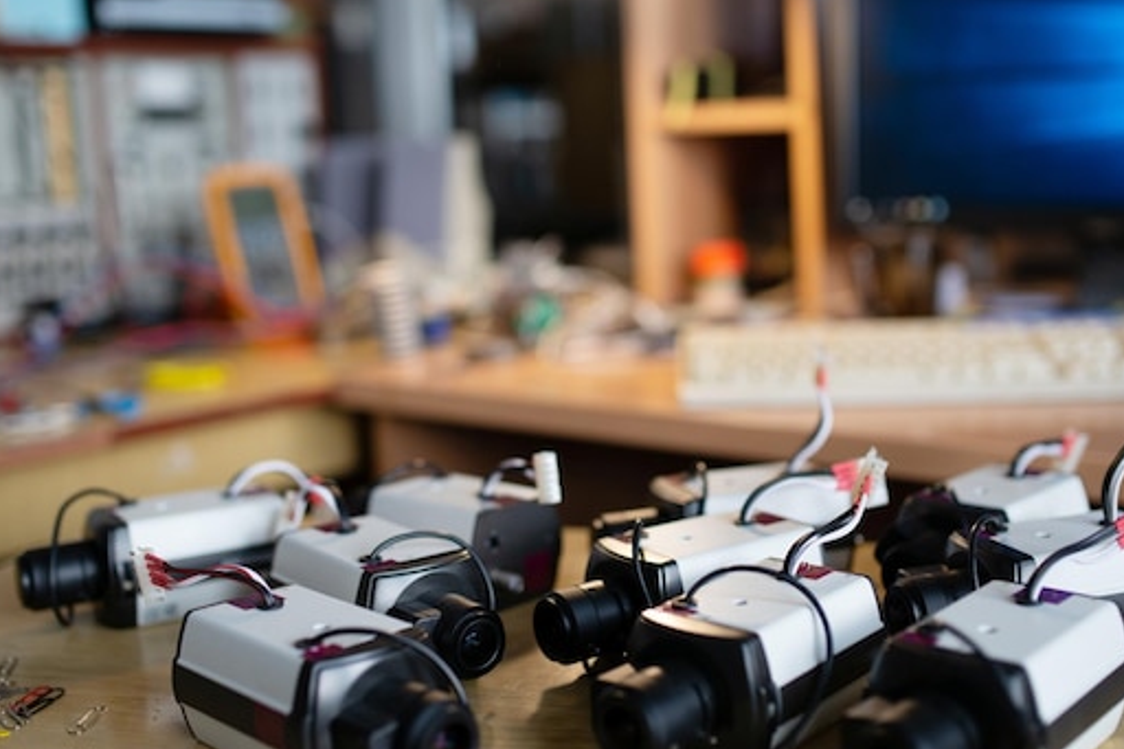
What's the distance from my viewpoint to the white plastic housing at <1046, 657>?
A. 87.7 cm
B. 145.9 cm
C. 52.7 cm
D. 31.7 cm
A
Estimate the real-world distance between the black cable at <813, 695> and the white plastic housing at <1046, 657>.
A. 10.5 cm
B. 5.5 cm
A
